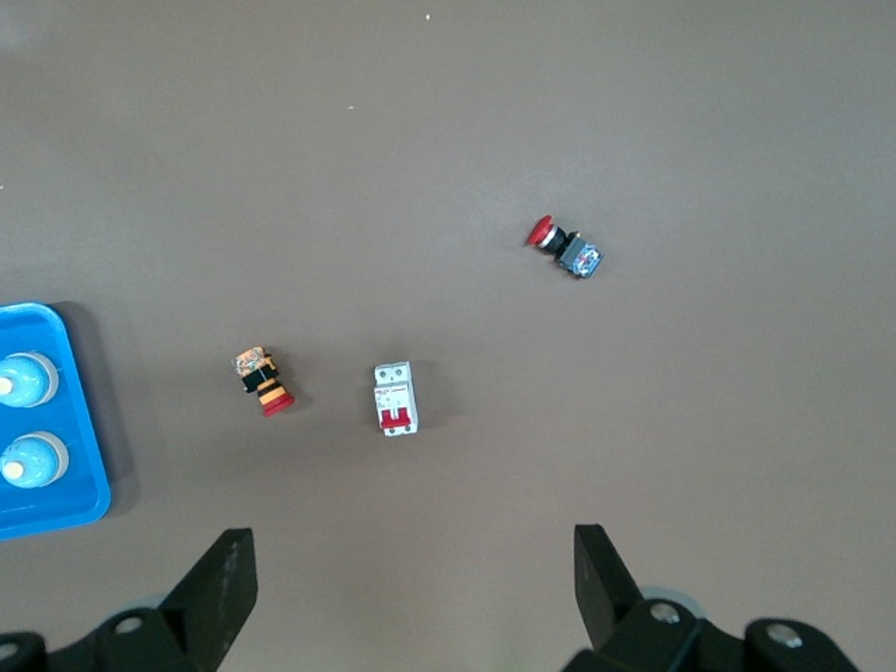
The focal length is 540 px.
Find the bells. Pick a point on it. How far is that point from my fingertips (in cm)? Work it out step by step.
Where the fingertips would meet: at (415, 535), depth ~ 16.4 cm
Bells: at (27, 377), depth ~ 59.8 cm
Ahead = object depth - fingertip depth = 59.8 - 16.4 = 43.4 cm
Right of the fingertips ~ -46.2 cm
Down from the fingertips ~ -1.6 cm
Straight-line distance = sqrt(ahead**2 + right**2 + down**2) = sqrt(43.4**2 + (-46.2)**2 + (-1.6)**2) = 63.4 cm
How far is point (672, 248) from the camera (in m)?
0.614
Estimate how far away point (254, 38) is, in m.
0.587
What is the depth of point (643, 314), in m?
0.624
